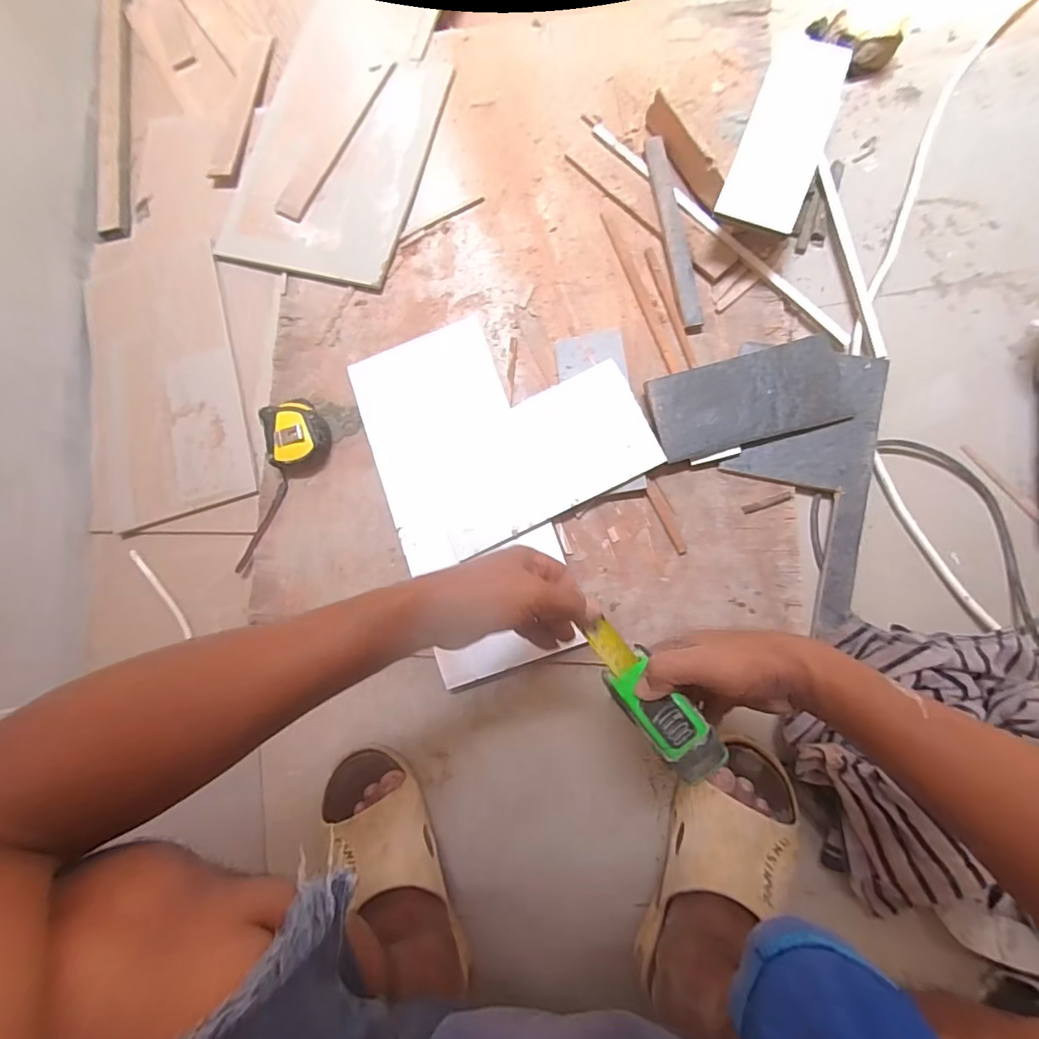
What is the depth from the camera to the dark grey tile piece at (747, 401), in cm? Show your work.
Edge pixels: (652, 424), (841, 371)
Actual size across the view ≈ 21.0 cm
Size in pixels = √((841 - 652)² + (424 - 371)²) = 196 px
Focal length ≈ 510 px
Distance = focal length · actual size / size in pixels = 510 · 21.0 / 196 = 54.6 cm
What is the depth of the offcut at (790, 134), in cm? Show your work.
Edge pixels: (822, 42), (752, 226)
Actual size across the view ≈ 20.4 cm
Size in pixels = √((822 - 752)² + (226 - 42)²) = 197 px
Distance = focal length · actual size / size in pixels = 510 · 20.4 / 197 = 52.8 cm
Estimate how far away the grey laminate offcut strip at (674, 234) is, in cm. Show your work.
Edge pixels: (652, 136), (694, 333)
Actual size across the view ≈ 23.0 cm
Size in pixels = √((694 - 652)² + (333 - 136)²) = 201 px
Distance = focal length · actual size / size in pixels = 510 · 23.0 / 201 = 58.4 cm
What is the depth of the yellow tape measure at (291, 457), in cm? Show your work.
Edge pixels: (271, 405), (245, 574)
Actual size across the view ≈ 19.9 cm
Size in pixels = √((271 - 245)² + (574 - 405)²) = 171 px
Distance = focal length · actual size / size in pixels = 510 · 19.9 / 171 = 59.4 cm
